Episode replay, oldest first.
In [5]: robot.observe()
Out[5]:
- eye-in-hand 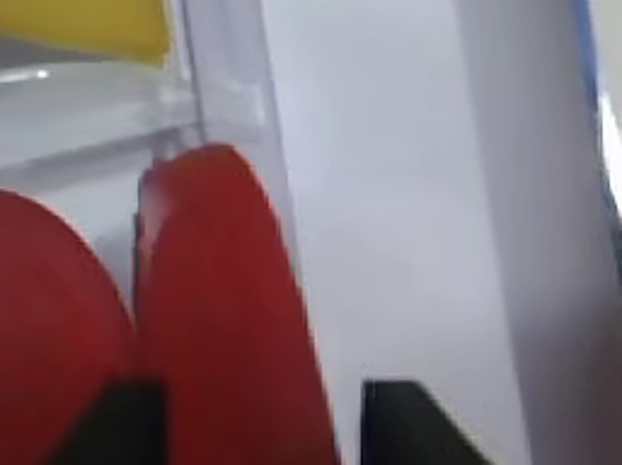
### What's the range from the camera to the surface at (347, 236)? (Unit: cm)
It's roughly 19.4 cm from the lens.

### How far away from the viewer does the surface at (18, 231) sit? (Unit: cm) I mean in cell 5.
16.2 cm from the camera.

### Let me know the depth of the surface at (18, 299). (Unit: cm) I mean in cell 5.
Approximately 15.8 cm.

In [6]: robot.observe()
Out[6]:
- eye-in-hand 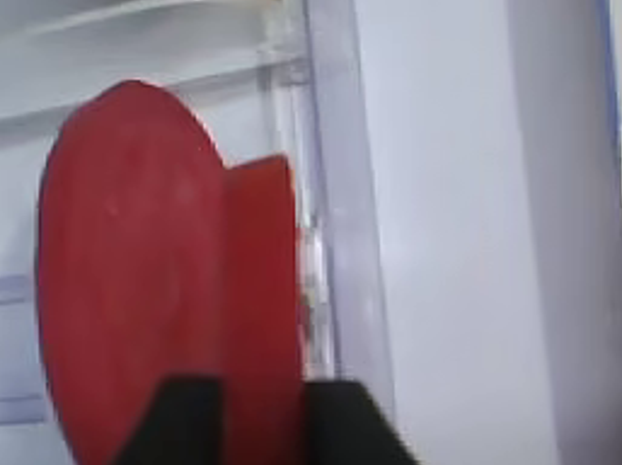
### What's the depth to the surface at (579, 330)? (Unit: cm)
Roughly 23.8 cm.

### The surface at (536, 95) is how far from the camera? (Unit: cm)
It's roughly 24.3 cm from the lens.

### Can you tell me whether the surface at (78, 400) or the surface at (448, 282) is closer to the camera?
the surface at (78, 400)

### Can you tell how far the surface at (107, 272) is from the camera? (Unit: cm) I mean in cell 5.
Somewhere near 18.9 cm.

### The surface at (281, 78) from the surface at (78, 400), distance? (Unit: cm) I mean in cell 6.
Roughly 10.1 cm.

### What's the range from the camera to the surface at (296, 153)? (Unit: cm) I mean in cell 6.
The depth is 25.9 cm.

